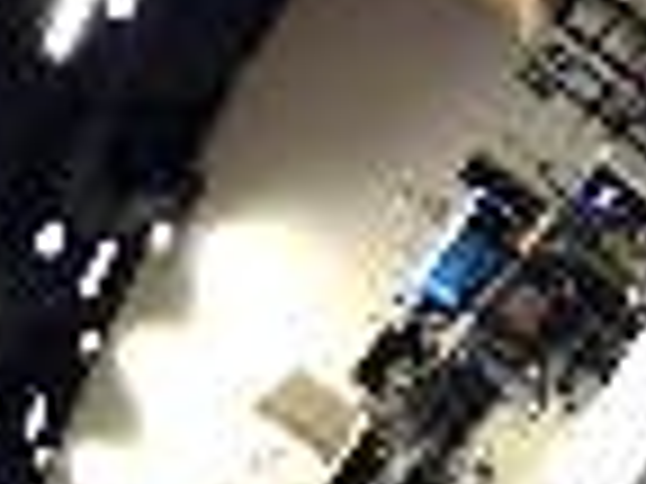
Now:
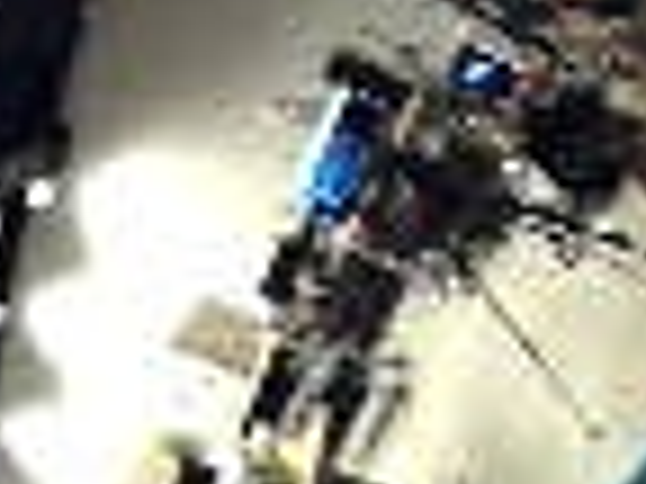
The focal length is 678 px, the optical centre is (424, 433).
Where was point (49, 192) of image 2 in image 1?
[171, 237]
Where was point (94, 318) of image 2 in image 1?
[186, 369]
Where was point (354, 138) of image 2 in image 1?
[482, 240]
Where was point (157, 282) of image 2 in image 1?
[256, 346]
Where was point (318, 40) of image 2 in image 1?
[469, 137]
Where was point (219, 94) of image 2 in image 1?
[354, 176]
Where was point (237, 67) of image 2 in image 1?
[376, 154]
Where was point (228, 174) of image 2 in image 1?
[347, 255]
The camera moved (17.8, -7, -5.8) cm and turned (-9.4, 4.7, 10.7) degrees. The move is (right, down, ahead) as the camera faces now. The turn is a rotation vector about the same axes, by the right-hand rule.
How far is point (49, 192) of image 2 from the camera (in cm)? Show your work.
Match in image 1: (171, 237)
Lens distortion: too large to triangulate
Depth by eye ~ 549.7 cm
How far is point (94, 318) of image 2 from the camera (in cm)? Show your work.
Match in image 1: (186, 369)
Lens distortion: too large to triangulate
Depth by eye ~ 590.0 cm
